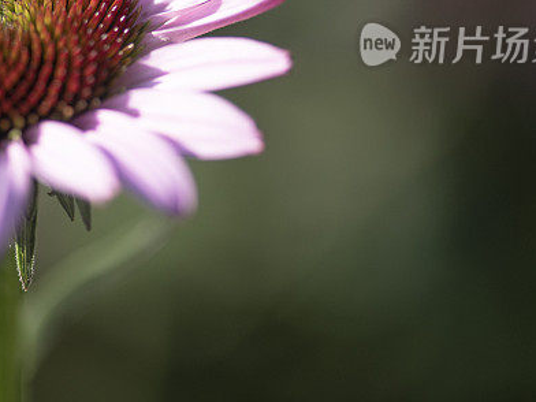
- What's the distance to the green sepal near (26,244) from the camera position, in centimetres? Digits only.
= 16.1
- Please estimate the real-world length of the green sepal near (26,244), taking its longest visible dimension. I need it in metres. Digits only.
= 0.012
